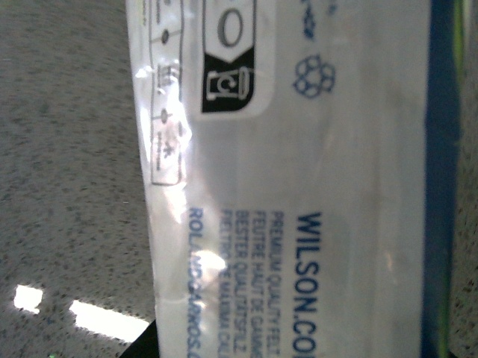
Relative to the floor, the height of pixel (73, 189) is 0.0 centimeters.
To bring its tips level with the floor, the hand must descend 4.7 centimeters.
